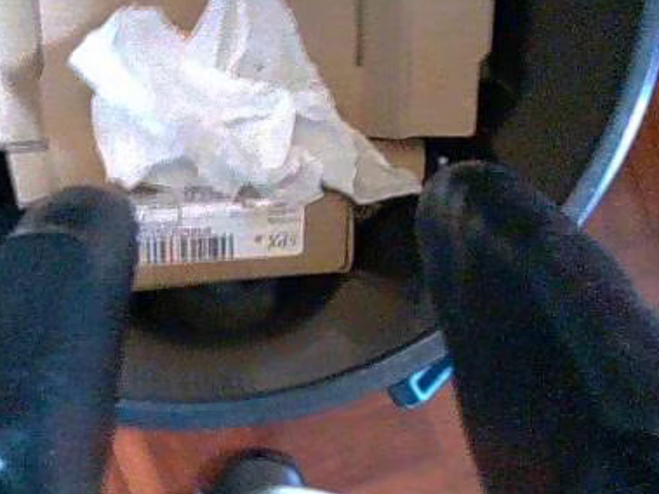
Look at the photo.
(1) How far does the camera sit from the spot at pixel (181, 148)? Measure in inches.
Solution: 13.0 in
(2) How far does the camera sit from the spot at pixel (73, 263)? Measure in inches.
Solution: 2.7 in
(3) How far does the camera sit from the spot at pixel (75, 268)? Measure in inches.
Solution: 2.7 in
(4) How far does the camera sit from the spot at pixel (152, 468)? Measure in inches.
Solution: 21.4 in
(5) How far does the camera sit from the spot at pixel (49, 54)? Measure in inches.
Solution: 12.7 in
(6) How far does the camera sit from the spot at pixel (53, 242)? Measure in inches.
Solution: 2.8 in
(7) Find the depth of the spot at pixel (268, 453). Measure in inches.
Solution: 21.9 in
